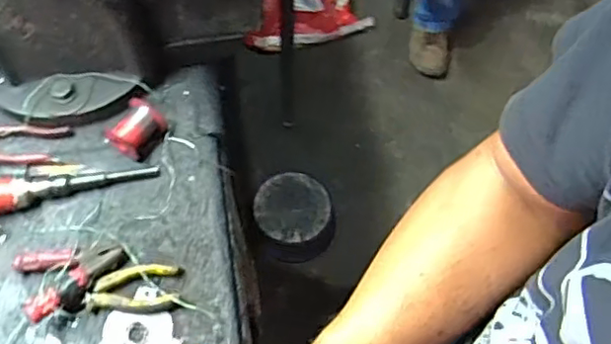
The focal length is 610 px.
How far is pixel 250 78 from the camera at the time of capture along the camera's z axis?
71.63 inches

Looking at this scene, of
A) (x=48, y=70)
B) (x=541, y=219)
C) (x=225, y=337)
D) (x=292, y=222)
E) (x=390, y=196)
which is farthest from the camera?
(x=390, y=196)

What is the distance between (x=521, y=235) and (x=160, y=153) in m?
0.450

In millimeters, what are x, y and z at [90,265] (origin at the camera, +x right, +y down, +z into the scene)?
(-232, 101, 651)

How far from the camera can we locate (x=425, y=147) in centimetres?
186.9

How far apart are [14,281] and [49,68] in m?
0.256

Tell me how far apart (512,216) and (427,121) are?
150.3 centimetres

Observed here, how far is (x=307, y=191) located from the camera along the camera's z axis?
5.182ft

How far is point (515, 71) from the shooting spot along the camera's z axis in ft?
6.682

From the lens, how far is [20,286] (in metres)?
0.667

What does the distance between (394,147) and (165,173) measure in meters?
1.207

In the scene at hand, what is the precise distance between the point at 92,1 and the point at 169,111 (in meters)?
0.178

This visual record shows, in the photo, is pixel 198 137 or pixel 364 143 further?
pixel 364 143

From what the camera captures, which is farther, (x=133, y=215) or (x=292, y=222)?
(x=292, y=222)

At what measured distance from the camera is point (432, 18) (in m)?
1.896

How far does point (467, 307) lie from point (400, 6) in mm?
1800

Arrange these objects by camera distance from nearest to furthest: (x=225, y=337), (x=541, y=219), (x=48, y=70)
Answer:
1. (x=541, y=219)
2. (x=225, y=337)
3. (x=48, y=70)

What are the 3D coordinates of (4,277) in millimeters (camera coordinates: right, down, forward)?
(-335, 117, 668)

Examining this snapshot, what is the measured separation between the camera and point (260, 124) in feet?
5.774

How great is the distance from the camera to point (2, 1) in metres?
0.625

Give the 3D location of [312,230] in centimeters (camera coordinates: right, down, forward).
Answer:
(1.6, 14.6, 152.4)

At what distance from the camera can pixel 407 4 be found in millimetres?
2123
